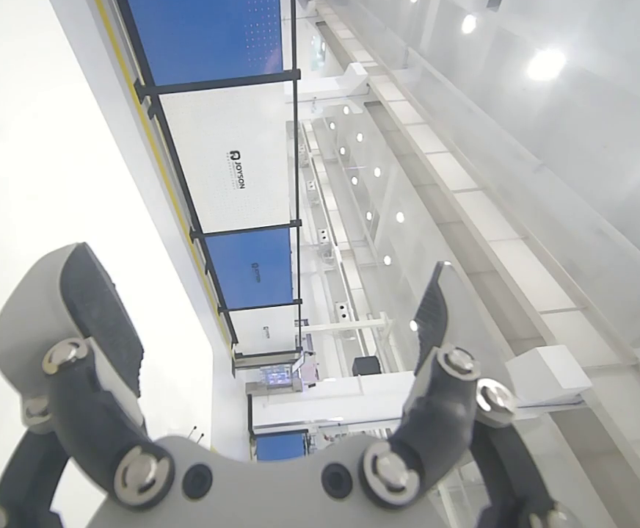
[request] What's nearer the camera in this picture, pixel (262, 203) or pixel (434, 99)?
A: pixel (434, 99)
B: pixel (262, 203)
[reply] B
[request] How far does pixel (625, 426) lie from the point of view of this shot?
A: 2.0 meters
B: 2.8 meters
[reply] B
[request] Can you tell if pixel (408, 195) is closer to the camera than pixel (324, 130)?
A: No
B: Yes
[reply] B
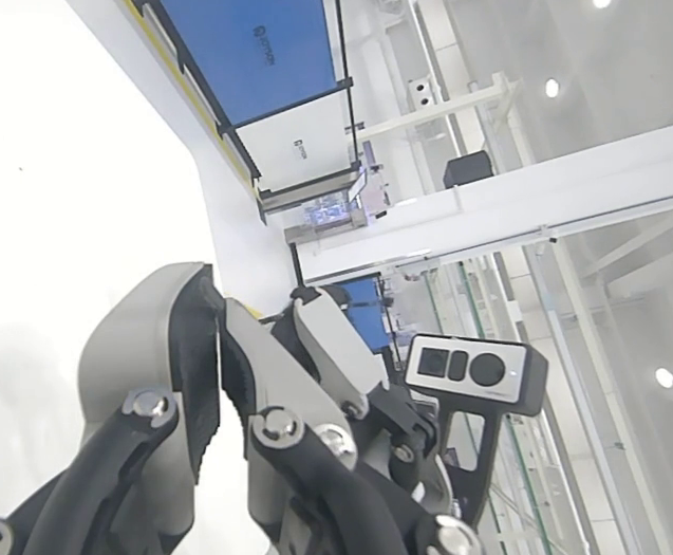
[request] What's nearer the camera in this picture, pixel (379, 21) or pixel (59, 488)?
A: pixel (379, 21)
B: pixel (59, 488)
[reply] B
[request] How far does pixel (649, 100) lie from the point of view of this shot?
A: 7.1 meters
B: 0.9 meters
C: 3.6 meters
D: 1.8 meters
[reply] C
[request] Can you tell if pixel (602, 67) is closer to the camera than pixel (634, 387)?
A: Yes
B: No
[reply] A
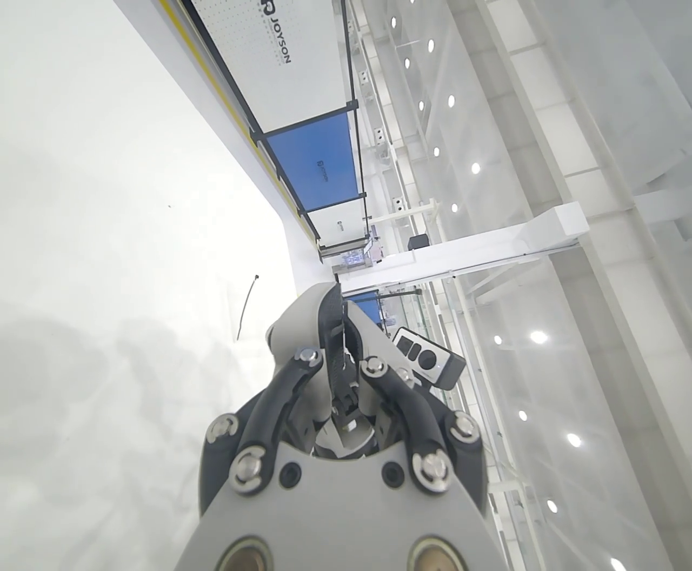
[request] What's nearer the camera in this picture, pixel (395, 226) or pixel (563, 420)?
A: pixel (563, 420)
B: pixel (395, 226)
[reply] A
[request] How far does pixel (421, 306) lie from the point of view of this shot?
A: 4.6 meters
B: 7.0 meters
C: 3.1 meters
[reply] A
[request] Can you tell if pixel (519, 123) is closer to the camera than pixel (110, 345)?
A: No
B: Yes
[reply] A
